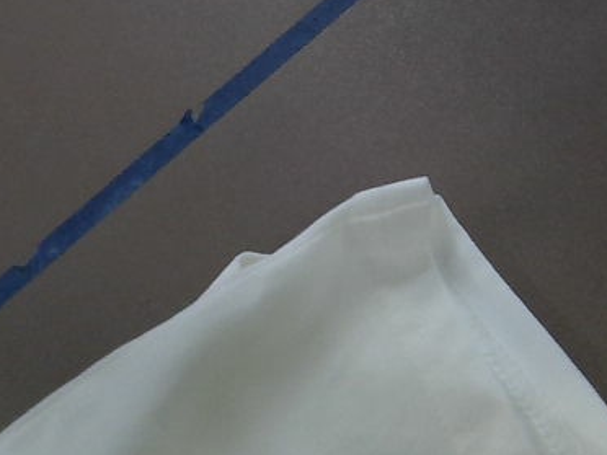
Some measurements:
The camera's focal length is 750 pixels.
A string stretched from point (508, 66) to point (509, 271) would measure 69 millimetres.
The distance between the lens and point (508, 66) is 244 millimetres.
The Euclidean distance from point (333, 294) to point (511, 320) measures 52 millimetres.
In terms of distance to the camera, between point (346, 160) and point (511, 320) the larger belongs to point (346, 160).
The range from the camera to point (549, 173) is 229 millimetres.
